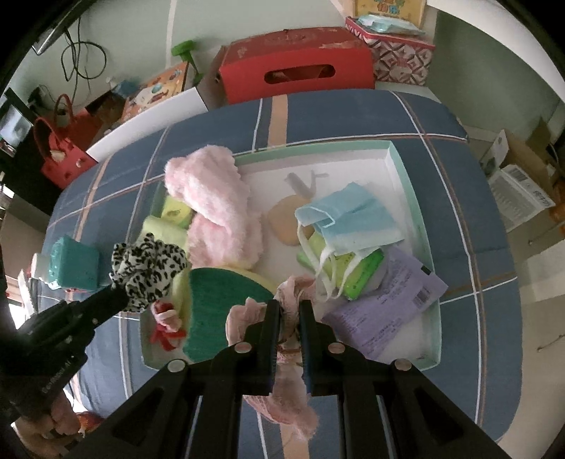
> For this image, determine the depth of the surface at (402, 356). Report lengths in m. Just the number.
0.162
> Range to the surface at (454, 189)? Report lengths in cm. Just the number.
19.9
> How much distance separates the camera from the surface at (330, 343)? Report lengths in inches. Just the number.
3.2
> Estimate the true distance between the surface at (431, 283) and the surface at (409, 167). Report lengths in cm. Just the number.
14.7
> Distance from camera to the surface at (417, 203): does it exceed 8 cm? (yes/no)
Yes.
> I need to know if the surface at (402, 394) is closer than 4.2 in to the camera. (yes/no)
Yes.
